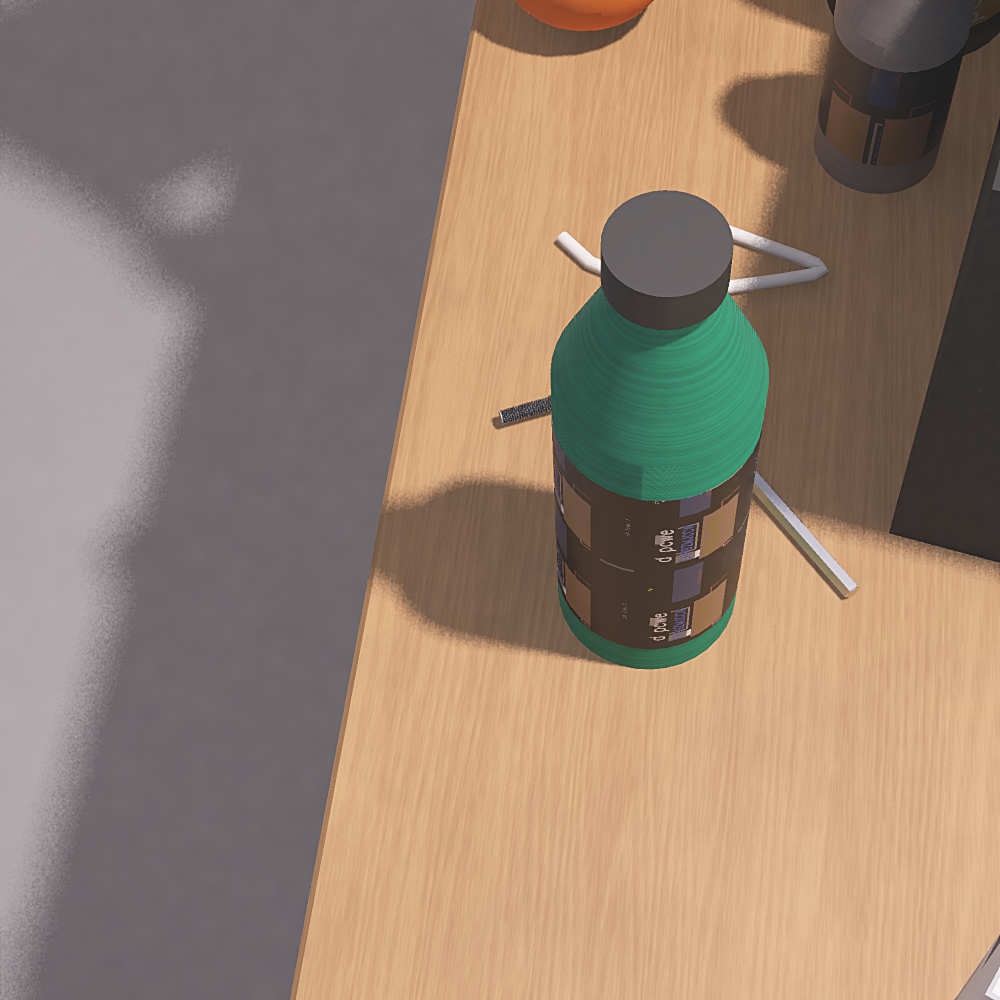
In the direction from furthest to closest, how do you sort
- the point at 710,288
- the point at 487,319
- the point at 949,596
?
the point at 487,319 → the point at 949,596 → the point at 710,288

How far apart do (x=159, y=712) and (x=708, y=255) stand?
1.047 m

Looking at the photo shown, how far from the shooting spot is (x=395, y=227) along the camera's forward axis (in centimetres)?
160.5

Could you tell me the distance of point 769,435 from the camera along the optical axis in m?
0.595

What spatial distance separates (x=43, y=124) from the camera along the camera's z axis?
1.680 metres

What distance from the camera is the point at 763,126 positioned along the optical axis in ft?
2.156

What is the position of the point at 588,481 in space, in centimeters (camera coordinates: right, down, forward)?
(2.3, -0.5, 47.1)

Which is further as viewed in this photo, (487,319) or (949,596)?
(487,319)

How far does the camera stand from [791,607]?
0.565m

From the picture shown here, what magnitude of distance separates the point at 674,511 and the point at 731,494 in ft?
0.057

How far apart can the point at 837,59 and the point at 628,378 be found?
21.6 cm

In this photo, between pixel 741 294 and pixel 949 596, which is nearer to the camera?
pixel 949 596

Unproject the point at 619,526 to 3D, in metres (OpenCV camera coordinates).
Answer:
(0.031, 0.007, 0.481)

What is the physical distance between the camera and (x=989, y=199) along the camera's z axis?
0.431 m

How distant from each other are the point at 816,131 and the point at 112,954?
88.6 cm

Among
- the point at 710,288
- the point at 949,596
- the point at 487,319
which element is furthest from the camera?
the point at 487,319

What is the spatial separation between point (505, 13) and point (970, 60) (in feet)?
0.562

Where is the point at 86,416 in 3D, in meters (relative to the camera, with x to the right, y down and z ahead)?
(-0.342, -0.069, 1.524)

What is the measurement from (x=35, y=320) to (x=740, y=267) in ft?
3.487

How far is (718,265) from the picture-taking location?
41.3 centimetres

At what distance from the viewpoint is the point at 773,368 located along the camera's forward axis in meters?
0.608

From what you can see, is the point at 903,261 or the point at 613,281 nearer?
the point at 613,281

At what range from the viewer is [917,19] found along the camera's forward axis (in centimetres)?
57.2
